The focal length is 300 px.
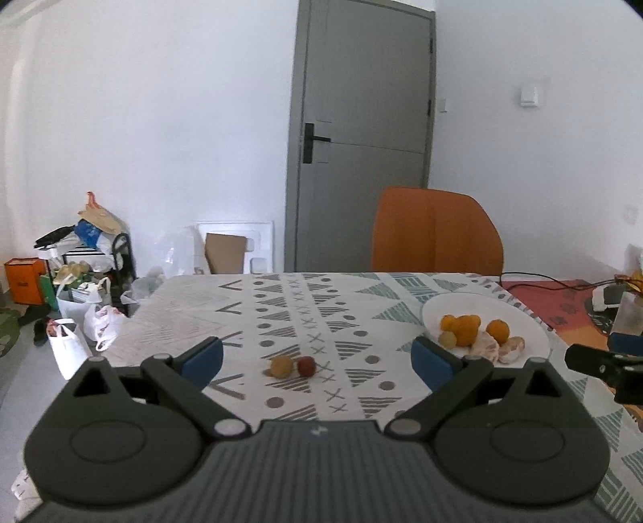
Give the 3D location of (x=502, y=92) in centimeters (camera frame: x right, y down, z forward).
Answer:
(84.9, -81.8, 102.0)

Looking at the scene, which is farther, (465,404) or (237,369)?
(237,369)

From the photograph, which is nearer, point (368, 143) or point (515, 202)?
point (515, 202)

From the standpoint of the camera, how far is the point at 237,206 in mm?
1716

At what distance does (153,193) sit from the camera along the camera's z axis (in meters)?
1.590

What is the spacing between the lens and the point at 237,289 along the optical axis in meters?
0.523

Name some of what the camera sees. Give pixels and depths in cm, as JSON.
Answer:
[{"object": "small round yellow fruit", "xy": [280, 366], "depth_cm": 32.4}, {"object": "grey door", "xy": [362, 133], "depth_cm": 165.2}, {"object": "small round red fruit", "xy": [306, 366], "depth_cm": 32.9}, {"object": "orange chair", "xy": [436, 229], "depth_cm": 91.1}]

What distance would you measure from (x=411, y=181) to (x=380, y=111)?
19.31 inches

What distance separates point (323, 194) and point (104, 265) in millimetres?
1420

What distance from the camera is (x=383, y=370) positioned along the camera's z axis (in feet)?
1.142

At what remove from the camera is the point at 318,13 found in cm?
131.4

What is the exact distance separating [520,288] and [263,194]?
1458 millimetres

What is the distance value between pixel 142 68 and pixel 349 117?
1.334 m

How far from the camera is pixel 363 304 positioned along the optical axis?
49.2cm

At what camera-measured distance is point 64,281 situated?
1.274 m

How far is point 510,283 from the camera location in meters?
0.630

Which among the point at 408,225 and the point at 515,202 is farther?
the point at 515,202

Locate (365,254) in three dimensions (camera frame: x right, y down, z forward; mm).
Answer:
(300, -97, 1942)
